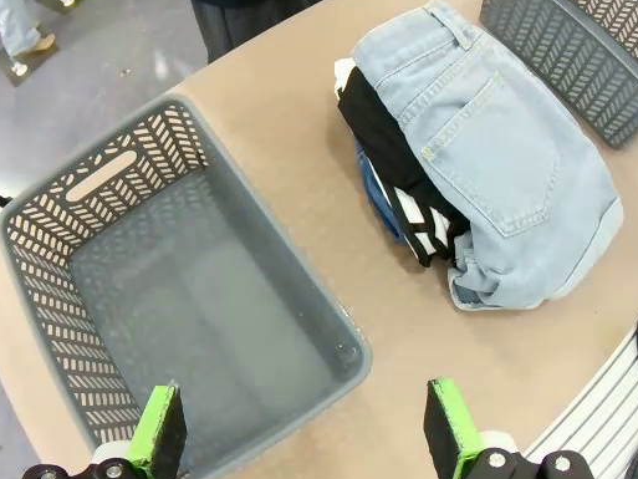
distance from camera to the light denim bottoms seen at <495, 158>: 36.5 cm
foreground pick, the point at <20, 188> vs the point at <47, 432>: The point at <47, 432>
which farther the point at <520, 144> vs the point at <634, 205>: The point at <634, 205>
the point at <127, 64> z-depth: 167.7 cm
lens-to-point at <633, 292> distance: 44.6 cm
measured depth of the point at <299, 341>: 43.5 cm
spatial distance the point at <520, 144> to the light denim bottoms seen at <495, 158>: 3.6 cm
